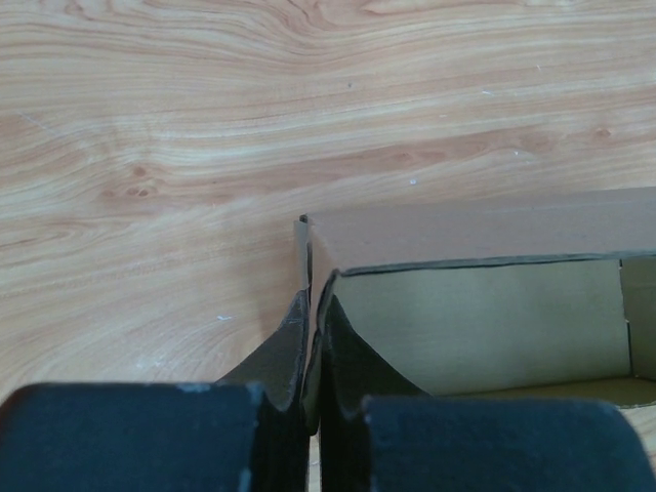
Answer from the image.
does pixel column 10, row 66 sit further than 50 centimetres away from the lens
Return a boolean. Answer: false
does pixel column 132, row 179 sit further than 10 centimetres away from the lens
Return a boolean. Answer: true
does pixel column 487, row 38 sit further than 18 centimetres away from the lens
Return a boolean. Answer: true
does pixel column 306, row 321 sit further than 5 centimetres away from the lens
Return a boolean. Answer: true
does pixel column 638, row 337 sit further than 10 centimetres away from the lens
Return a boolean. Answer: true
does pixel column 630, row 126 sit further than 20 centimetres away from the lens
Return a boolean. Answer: true
